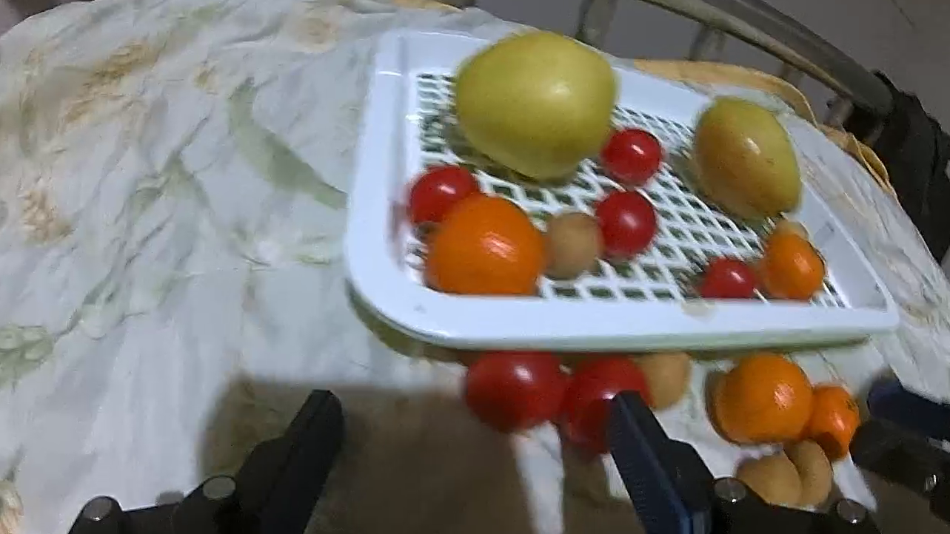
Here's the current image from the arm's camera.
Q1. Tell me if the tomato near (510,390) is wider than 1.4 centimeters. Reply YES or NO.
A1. YES

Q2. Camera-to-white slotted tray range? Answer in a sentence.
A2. From the viewpoint of this photo, the white slotted tray is 13.8 centimeters away.

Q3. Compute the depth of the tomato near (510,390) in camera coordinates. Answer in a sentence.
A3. The tomato near (510,390) lies at roughly 12.7 centimeters from the camera.

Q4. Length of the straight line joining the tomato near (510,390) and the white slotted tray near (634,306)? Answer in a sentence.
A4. The real-world distance between the tomato near (510,390) and the white slotted tray near (634,306) is approximately 4.8 centimeters.

